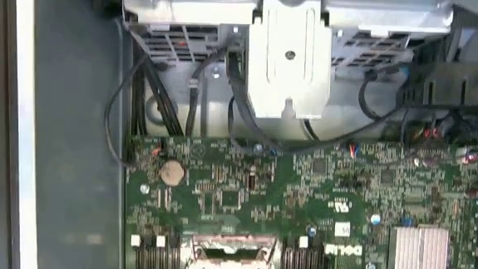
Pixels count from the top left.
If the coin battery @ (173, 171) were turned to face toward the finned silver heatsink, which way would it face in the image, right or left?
right
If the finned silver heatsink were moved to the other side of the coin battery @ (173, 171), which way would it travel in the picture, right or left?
left
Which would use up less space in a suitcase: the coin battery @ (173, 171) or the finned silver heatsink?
the coin battery
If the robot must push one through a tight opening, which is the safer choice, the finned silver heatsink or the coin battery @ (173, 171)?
the coin battery
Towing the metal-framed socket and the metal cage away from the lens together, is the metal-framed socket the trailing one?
no
